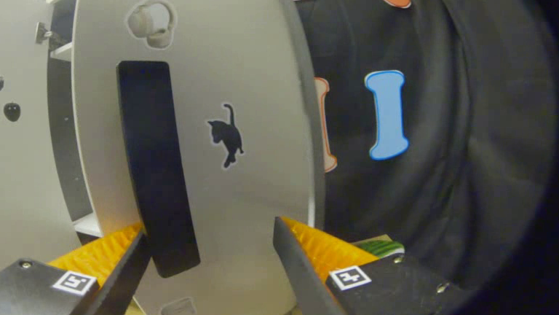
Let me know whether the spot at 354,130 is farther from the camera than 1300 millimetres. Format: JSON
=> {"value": false}
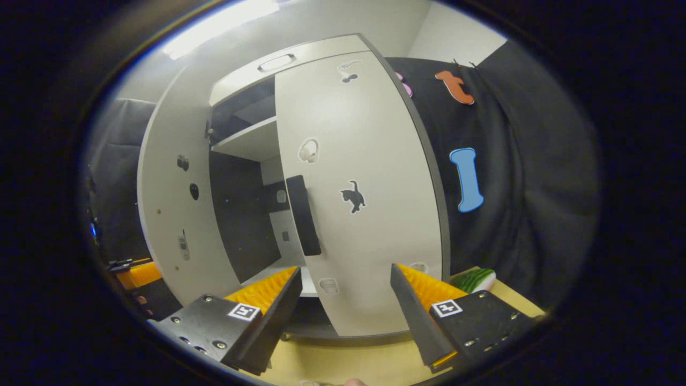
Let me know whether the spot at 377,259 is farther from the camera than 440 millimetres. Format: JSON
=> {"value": false}
